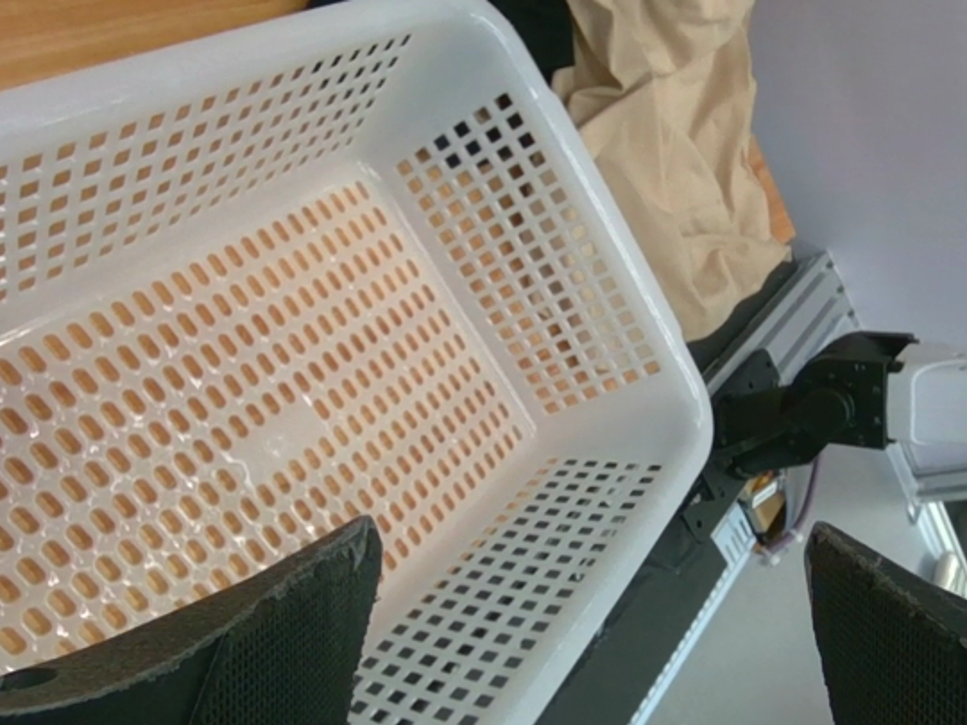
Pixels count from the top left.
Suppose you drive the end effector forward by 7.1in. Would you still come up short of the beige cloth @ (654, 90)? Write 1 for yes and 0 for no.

1

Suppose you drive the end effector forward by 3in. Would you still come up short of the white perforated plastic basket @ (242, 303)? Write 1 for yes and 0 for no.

1

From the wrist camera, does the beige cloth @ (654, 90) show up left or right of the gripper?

right

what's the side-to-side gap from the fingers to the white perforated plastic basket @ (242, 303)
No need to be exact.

16cm left

